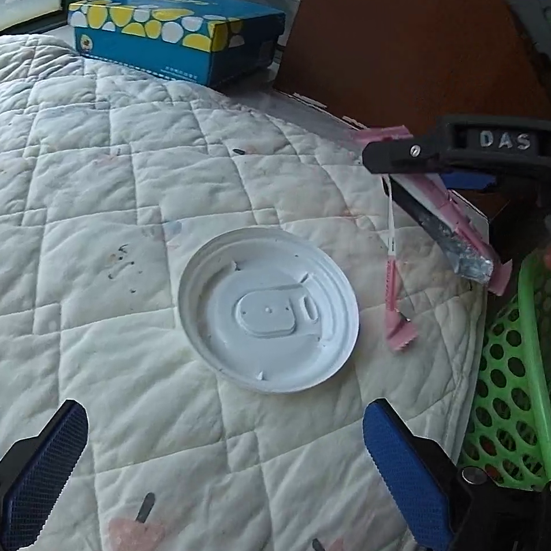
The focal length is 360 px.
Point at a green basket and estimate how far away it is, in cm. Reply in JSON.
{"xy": [517, 427], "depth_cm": 16.1}
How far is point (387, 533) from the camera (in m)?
0.141
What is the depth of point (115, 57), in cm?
33.1
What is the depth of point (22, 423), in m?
0.145
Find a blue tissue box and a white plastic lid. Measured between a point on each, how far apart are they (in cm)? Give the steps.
Blue tissue box: pixel (205, 38), depth ≈ 26.3 cm
White plastic lid: pixel (267, 306), depth ≈ 19.2 cm
Gap in the image plane ≈ 25.2 cm
Depth gap = 26.3 − 19.2 = 7.1 cm
Straight-line distance = √(gap in the image plane² + depth gap²) = √(25.2² + 7.1²) = 26.2 cm
